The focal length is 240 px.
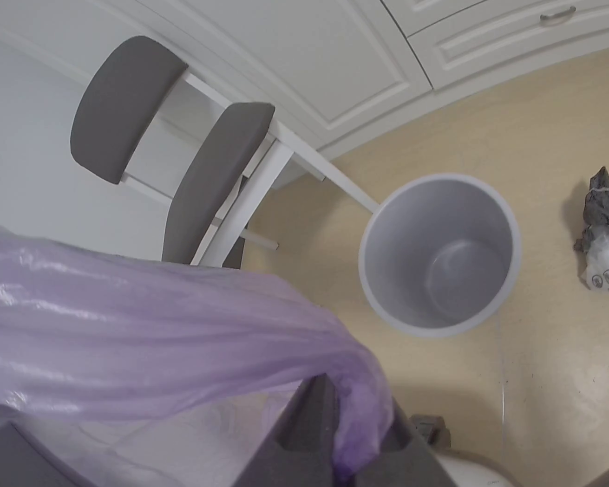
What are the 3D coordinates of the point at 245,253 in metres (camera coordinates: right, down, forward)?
(-0.279, 0.047, 1.149)

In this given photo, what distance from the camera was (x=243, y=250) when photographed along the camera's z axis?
1179mm

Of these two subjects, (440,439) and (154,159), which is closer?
(440,439)

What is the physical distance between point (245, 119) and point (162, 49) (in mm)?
389

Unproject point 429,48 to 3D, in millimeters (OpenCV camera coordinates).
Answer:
(295, -483, 435)

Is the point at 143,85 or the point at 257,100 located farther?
the point at 257,100

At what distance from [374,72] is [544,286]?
2.115 ft

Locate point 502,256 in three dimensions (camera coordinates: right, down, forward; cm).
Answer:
(33.4, 2.5, 32.7)

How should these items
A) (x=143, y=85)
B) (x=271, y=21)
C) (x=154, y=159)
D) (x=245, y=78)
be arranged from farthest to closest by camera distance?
(x=154, y=159)
(x=245, y=78)
(x=143, y=85)
(x=271, y=21)

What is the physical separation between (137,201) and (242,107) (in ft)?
2.28

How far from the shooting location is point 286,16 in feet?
1.39

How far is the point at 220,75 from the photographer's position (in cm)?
58.5

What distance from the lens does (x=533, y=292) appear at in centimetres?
32.8

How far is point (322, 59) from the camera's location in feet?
1.71

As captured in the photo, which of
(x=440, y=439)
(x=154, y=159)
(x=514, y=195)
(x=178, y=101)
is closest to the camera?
(x=440, y=439)

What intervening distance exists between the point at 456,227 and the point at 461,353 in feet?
0.84

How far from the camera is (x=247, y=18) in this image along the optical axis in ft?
1.41

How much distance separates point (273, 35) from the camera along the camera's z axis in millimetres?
472

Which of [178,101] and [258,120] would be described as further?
[178,101]

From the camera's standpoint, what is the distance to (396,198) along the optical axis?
1.148ft

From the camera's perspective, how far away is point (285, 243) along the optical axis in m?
0.94

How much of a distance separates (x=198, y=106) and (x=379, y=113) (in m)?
0.58

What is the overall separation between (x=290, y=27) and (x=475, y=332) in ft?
2.60
